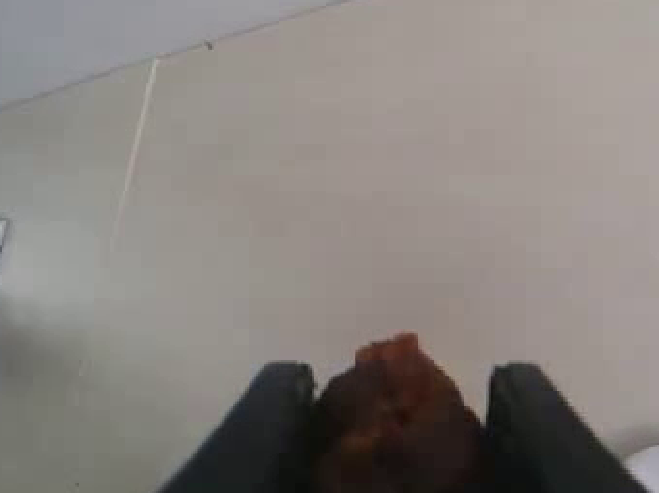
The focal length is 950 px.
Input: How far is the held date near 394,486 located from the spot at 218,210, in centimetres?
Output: 60.5
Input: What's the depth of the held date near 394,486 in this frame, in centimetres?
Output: 10.4
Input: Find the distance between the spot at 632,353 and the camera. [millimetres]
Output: 350
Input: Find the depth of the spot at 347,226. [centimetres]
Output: 54.1
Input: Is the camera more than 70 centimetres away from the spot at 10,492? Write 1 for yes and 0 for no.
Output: 1
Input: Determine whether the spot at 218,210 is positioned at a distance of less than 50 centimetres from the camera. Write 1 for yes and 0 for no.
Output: 0
